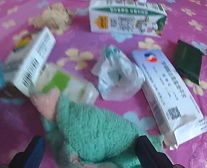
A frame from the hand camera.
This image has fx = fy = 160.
Comparing point [15, 95] with point [103, 138], the object at greater depth is point [15, 95].
The distance from the camera to the green fleece cloth near [94, 140] is 9.8 cm.
The range from the camera to point [98, 161] is 10.0 cm.
From where the picture was taken, point [64, 114] is about 10.4 cm away.
Comparing point [203, 156] and point [196, 18], the more distant object is point [196, 18].
